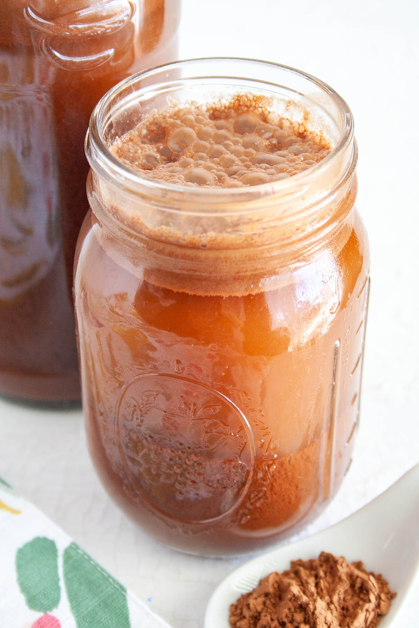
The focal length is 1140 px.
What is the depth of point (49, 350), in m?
0.380
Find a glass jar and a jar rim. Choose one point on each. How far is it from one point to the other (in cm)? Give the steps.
Glass jar: at (221, 323), depth ≈ 29.7 cm
Jar rim: at (213, 192), depth ≈ 28.3 cm
Gap in the image plane ≈ 3.3 cm
Depth gap = 29.7 - 28.3 = 1.4 cm
Total distance = √(gap in the image plane² + depth gap²) = √(3.3² + 1.4²) = 3.6 cm
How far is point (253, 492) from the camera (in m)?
0.326
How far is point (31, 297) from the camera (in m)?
0.369
